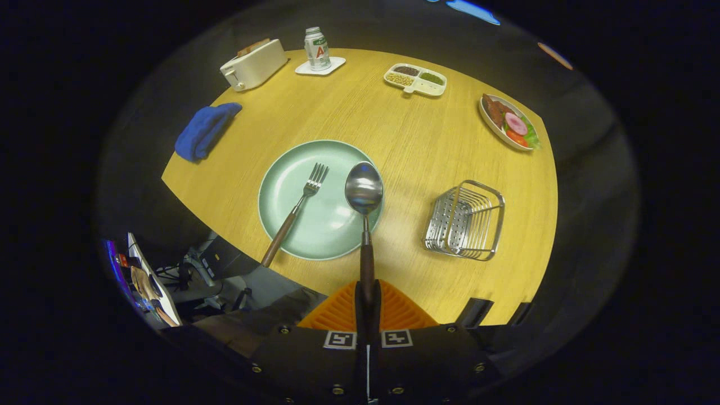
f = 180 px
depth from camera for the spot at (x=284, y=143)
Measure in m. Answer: The estimated depth of the spot at (x=284, y=143) from the camera is 0.317 m.
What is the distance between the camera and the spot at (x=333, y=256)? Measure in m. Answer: The estimated depth of the spot at (x=333, y=256) from the camera is 0.244 m.
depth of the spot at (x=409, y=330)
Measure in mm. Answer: The spot at (x=409, y=330) is at a depth of 69 mm.
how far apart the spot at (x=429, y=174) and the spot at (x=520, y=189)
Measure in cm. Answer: The Euclidean distance from the spot at (x=429, y=174) to the spot at (x=520, y=189) measures 22.9 cm.
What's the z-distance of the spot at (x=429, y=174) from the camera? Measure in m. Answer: The distance from the camera to the spot at (x=429, y=174) is 0.302 m.
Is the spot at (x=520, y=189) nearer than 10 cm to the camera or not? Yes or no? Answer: No.
